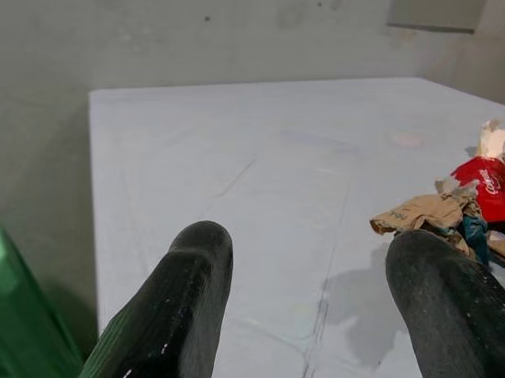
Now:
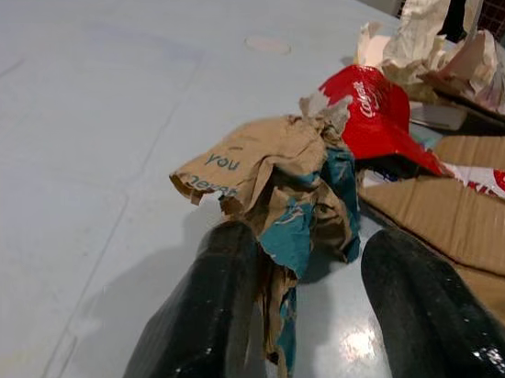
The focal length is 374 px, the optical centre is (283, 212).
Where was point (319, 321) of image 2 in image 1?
hidden
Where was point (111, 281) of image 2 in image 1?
[336, 282]
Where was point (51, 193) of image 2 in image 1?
[292, 235]
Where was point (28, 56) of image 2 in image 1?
[253, 157]
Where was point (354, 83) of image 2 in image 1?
[480, 171]
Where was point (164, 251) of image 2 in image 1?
[361, 270]
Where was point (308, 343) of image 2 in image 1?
hidden
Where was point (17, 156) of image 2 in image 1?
[268, 215]
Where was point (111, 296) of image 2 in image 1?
[338, 289]
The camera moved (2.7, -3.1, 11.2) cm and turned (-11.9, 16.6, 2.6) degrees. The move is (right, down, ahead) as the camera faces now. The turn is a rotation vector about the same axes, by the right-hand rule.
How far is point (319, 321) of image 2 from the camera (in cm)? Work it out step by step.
Match in image 1: hidden, so can't triangulate
Depth ≈ 14.0 cm
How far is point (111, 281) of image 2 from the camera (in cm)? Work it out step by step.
Match in image 1: (336, 282)
Lens distortion: small
Corrected for the turn = (336, 282) rotated by (11.9, -16.6, -2.6) degrees = (228, 203)
Parallax in x = 228 − 111 = 117 px
Pixels from centre = 228 − 283 = -55 px
Depth = (focal length × move right − pixels from centre × move ahead) / parallax = (374 × 2.7 − (-55) × 11.2) / 117 = (1009.8 − (-616)) / 117 = 1625.8 / 117 = 13.9 cm
